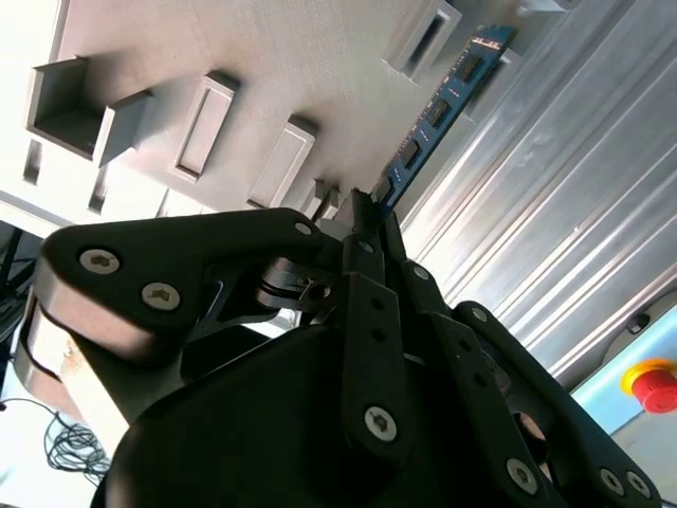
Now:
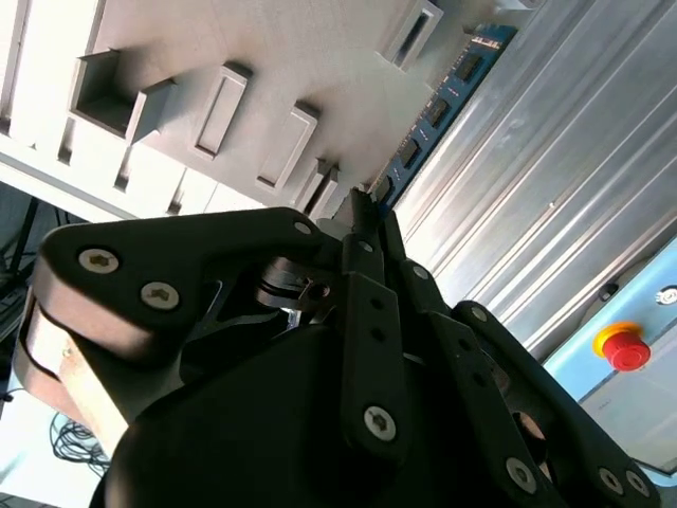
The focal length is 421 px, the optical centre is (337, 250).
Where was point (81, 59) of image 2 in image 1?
[38, 70]
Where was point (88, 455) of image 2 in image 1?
[83, 464]
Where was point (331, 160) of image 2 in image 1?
[330, 181]
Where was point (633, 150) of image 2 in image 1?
[671, 169]
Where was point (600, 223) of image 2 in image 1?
[630, 248]
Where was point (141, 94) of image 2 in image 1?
[108, 109]
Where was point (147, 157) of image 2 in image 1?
[124, 175]
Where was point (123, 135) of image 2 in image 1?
[89, 156]
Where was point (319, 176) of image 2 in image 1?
[318, 200]
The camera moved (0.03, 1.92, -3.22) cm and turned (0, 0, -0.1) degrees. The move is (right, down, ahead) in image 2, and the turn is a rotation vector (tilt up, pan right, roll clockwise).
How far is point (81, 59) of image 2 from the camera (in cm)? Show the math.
Same point in image 1: (38, 70)
Lens distortion: small
Corrected for the turn = (38, 70) rotated by (0, 0, 0.1) degrees = (38, 69)
Disparity in x = 38 − 81 = -43 px
Pixels from centre = 38 − 337 = -299 px
Depth = (focal length × move right − pixels from centre × move ahead) / disparity = (421 × 0.03 − (-299) × (-3.22)) / (-43) = (12.63 − 962.78) / (-43) = -950.15 / (-43) = 22.1 cm
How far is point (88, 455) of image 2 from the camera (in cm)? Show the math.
Same point in image 1: (83, 464)
Lens distortion: small
Corrected for the turn = (83, 464) rotated by (0, 0, 0.1) degrees = (83, 464)
Disparity in y = 464 − 455 = 9 px, too small to triangulate
Estimated depth ≈ 160.7 cm
